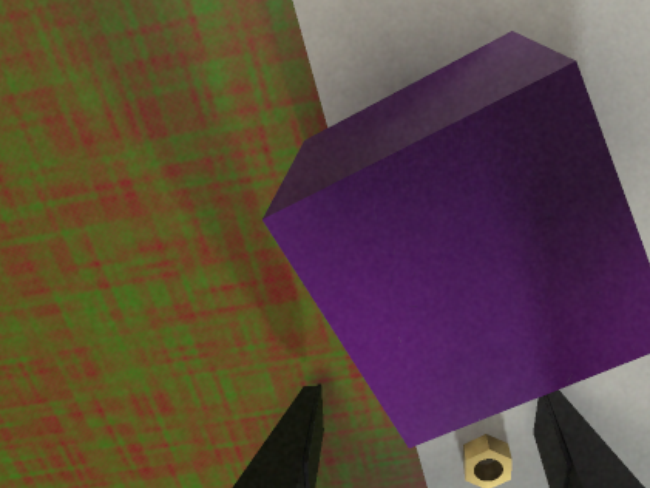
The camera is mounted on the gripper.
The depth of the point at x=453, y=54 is 13.2 cm.
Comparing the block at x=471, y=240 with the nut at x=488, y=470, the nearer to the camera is the block.
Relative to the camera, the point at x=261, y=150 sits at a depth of 14.5 cm.
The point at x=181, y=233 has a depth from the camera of 15.5 cm.
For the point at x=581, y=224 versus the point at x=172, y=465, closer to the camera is the point at x=581, y=224.
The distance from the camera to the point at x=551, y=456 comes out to 13.7 cm.
